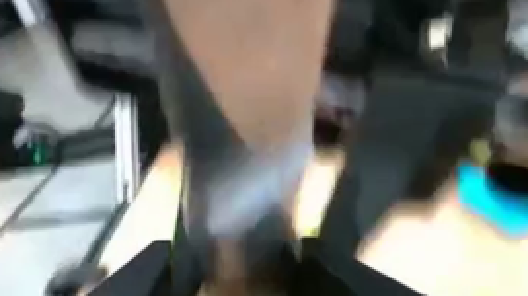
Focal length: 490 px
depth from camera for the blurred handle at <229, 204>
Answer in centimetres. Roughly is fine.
9

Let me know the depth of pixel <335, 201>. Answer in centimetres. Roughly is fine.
12

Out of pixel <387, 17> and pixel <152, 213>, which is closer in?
pixel <387, 17>

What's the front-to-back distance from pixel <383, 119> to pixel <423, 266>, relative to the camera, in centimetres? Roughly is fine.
18

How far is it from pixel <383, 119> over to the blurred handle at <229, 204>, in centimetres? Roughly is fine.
6

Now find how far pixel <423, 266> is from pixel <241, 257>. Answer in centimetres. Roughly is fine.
24

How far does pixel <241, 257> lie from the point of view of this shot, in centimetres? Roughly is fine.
9

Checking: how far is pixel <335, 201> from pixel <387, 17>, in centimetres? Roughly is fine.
6

